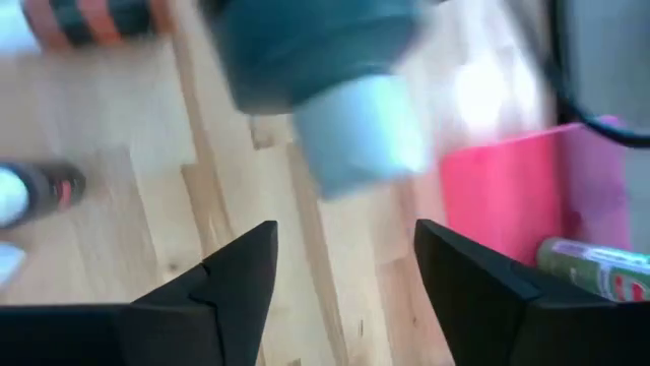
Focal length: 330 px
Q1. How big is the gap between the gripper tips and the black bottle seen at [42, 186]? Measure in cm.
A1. about 15.6 cm

